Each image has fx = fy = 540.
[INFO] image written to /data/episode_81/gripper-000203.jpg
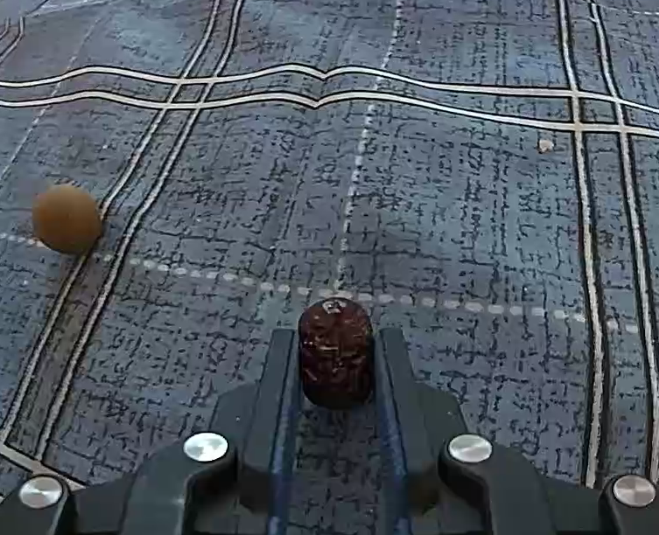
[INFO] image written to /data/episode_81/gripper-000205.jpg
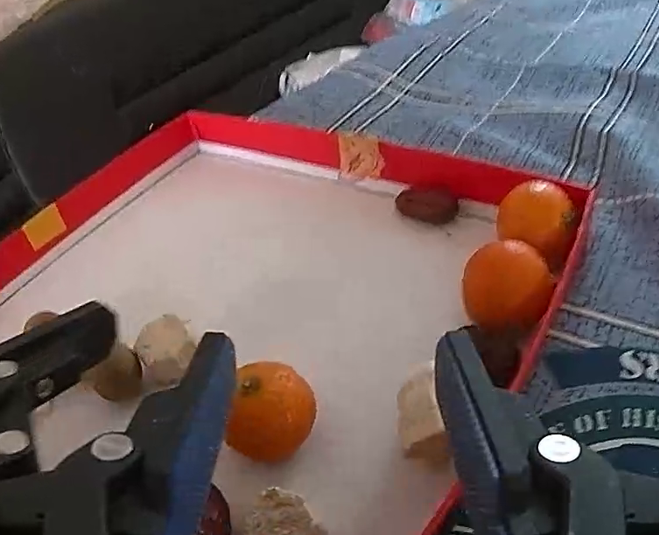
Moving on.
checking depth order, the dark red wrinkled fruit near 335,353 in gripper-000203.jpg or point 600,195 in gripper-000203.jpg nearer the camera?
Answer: The dark red wrinkled fruit near 335,353 in gripper-000203.jpg, it seems.
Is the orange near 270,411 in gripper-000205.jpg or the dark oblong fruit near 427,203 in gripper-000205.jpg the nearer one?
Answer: I'd say the orange.
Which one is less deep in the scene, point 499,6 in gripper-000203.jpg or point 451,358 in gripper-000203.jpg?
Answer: Pretty sure it's point 451,358 in gripper-000203.jpg.
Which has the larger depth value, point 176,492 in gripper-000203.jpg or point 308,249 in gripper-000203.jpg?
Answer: Point 308,249 in gripper-000203.jpg is the farther one.
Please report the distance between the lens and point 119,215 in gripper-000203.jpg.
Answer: Depth: 17.1 cm.
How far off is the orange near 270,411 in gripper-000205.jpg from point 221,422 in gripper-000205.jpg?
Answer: The distance is about 5.4 cm.
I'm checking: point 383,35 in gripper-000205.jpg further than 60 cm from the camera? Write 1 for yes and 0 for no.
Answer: 1
